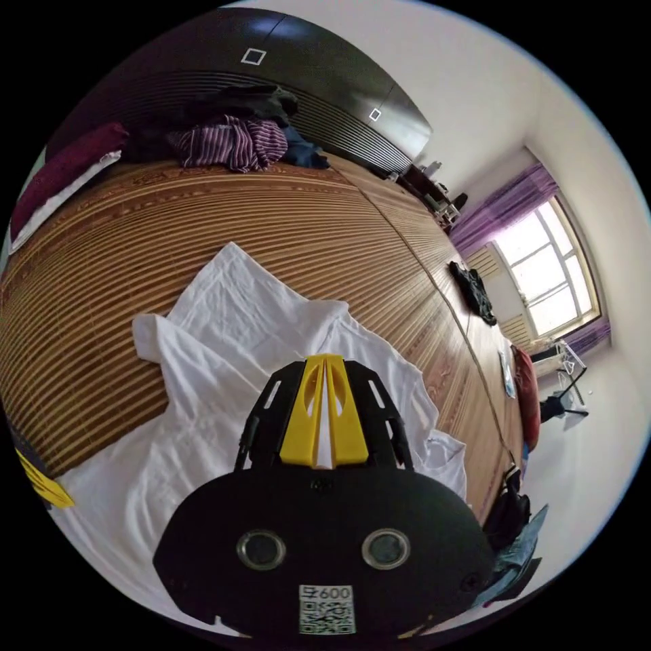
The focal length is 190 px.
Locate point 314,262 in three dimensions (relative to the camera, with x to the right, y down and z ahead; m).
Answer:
(-0.019, -0.131, 0.349)

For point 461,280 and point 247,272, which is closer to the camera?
point 247,272

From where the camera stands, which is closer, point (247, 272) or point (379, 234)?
point (247, 272)

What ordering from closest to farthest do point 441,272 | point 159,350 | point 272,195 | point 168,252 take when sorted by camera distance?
point 159,350 < point 168,252 < point 272,195 < point 441,272

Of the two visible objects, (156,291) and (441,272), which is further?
(441,272)

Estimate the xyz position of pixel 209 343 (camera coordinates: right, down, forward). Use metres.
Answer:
(-0.137, 0.014, 0.203)

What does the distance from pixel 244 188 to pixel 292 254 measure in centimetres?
21.8

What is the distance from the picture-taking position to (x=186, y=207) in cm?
24.7

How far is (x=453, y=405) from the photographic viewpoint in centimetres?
41.7

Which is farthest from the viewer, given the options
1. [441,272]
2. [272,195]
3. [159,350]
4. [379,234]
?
[441,272]

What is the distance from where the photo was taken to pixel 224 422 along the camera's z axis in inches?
6.69

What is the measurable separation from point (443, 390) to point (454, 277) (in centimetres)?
73.6

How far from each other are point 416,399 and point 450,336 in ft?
1.064

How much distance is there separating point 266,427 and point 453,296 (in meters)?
0.877

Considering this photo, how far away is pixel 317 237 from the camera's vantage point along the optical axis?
1.243 feet

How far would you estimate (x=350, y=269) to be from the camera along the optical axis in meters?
0.395

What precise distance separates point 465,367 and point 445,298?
26.8 cm

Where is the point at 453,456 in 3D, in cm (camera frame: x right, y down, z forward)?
(29.8, 28.9, 32.6)

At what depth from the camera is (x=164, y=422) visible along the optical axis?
147mm

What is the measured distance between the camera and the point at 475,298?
0.812 meters

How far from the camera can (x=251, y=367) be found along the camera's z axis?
21.7 cm

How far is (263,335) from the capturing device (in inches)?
9.55

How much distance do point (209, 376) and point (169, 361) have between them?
0.161 ft
